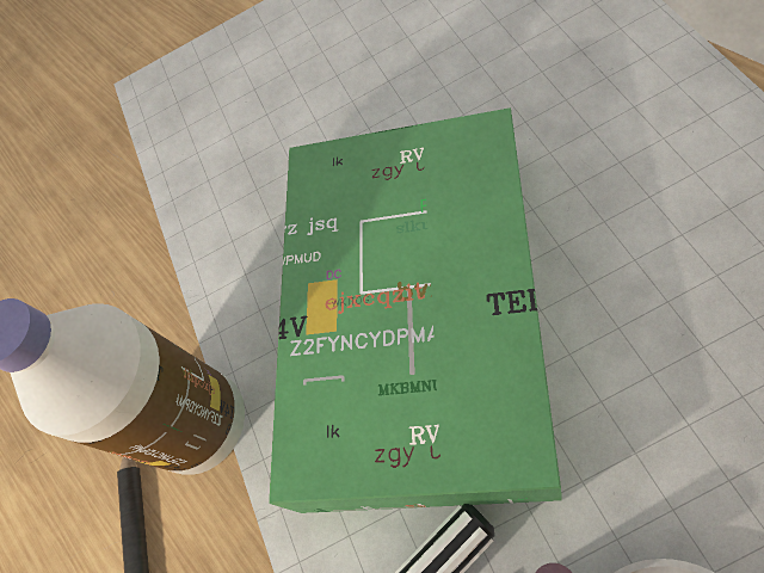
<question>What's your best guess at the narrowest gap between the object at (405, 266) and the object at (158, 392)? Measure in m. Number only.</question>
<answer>0.042</answer>
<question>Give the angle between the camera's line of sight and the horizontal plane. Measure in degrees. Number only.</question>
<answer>61</answer>
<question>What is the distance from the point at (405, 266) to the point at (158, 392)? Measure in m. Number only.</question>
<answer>0.153</answer>
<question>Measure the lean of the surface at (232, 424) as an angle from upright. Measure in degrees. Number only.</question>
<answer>1</answer>
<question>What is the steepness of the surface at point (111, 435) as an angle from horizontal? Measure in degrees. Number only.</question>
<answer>90</answer>
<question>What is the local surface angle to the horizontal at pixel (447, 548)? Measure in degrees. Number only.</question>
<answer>8</answer>
